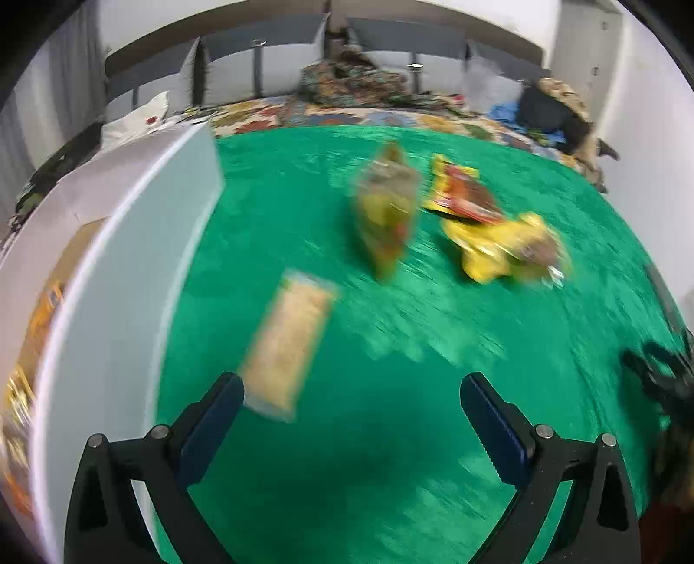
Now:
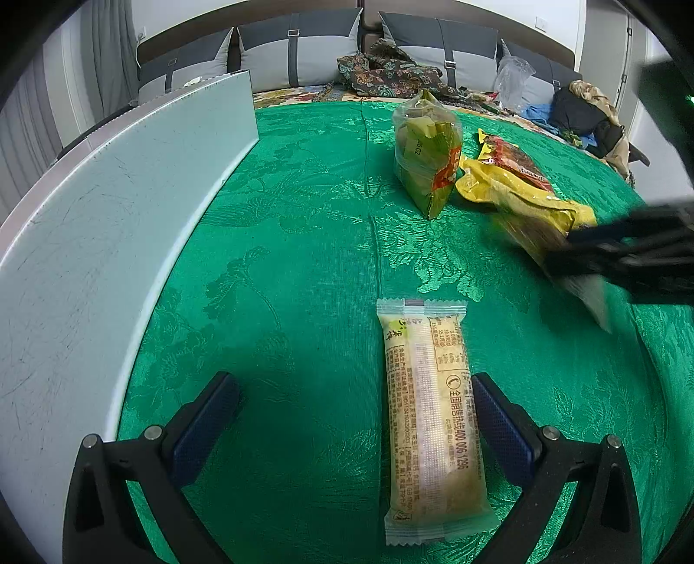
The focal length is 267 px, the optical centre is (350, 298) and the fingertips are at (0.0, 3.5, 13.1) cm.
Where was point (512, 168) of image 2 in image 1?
[465, 207]
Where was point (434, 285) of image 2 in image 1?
[383, 351]
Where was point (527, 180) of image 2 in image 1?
[477, 219]
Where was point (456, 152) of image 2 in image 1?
[406, 221]
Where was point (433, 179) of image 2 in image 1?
[385, 250]
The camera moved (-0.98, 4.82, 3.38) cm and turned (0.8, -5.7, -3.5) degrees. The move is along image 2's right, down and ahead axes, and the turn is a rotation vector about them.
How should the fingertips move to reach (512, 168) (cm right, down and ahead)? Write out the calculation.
Match in image 1: (465, 207)
Lens distortion: too large to triangulate
Depth by eye ~ 21.5 cm
Right of the camera ~ 16.9 cm
Down from the camera ~ -13.5 cm
Offset = (right, down, depth) - fingertips = (16.9, -13.5, 21.5) - (0.0, 3.5, 13.1) = (16.9, -17.0, 8.4) cm
Is that point where the fingertips would close? no
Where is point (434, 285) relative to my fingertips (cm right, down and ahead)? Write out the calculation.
Match in image 1: (383, 351)
Lens distortion: small
Without the rotation = (383, 351) rotated by (-0.8, 5.7, 3.5) degrees = (407, 359)
Shift in y = 359 - 285 = 74 px
Pixels from centre = 359 - 298 = 61 px
Depth = (focal length * move down - pixels from centre * move ahead) / shift = (267 * 4.82 - 61 * 3.38) / 74 = (1286.94 - 206.18) / 74 = 1080.76 / 74 = 14.6 cm
Right of the camera ~ 4.8 cm
Down from the camera ~ -0.7 cm
Offset = (right, down, depth) - fingertips = (4.8, -0.7, 14.6) - (0.0, 3.5, 13.1) = (4.8, -4.2, 1.5) cm
Is that point where the fingertips would close? no
